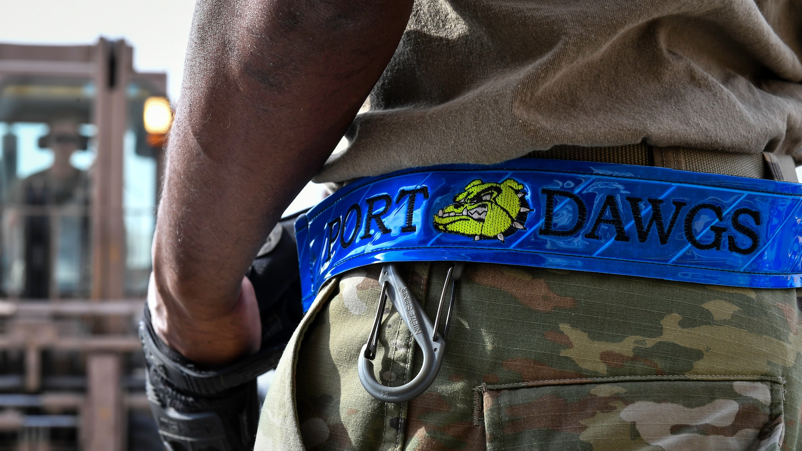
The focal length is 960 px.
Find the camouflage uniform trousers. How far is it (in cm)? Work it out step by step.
Position in the image: (548, 367)
Endpoints: (276, 375), (801, 363)
Apparent span = sqrt((801 - 276)^2 + (375 - 363)^2) = 525 px
Real span: about 24.3 cm
Depth = focal length * real span / apparent span = 960 * 24.3 / 525 = 44.4 cm
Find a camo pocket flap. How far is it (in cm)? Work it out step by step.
Position in the image: (636, 415)
Endpoints: (485, 418), (781, 415)
Apparent span = sqrt((781 - 485)^2 + (418 - 415)^2) = 296 px
Real span: about 13.4 cm
Depth = focal length * real span / apparent span = 960 * 13.4 / 296 = 43.5 cm
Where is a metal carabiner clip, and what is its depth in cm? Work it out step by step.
Position in the image: (417, 330)
Endpoints: (391, 402), (455, 264)
Apparent span = sqrt((455 - 391)^2 + (402 - 264)^2) = 152 px
Real span: about 7.2 cm
Depth = focal length * real span / apparent span = 960 * 7.2 / 152 = 45.5 cm
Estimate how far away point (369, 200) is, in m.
0.49
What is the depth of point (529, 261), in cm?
44.8
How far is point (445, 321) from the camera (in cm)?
45.6
